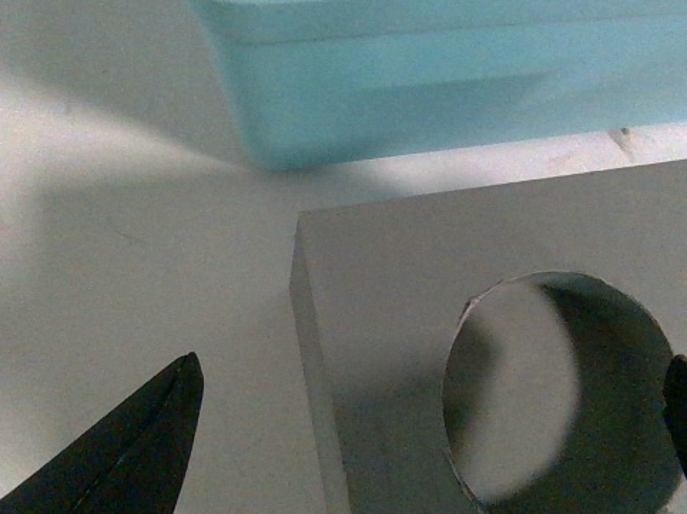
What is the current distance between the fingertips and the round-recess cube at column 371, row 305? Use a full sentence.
The separation between the fingertips and the round-recess cube at column 371, row 305 measures 0.013 meters.
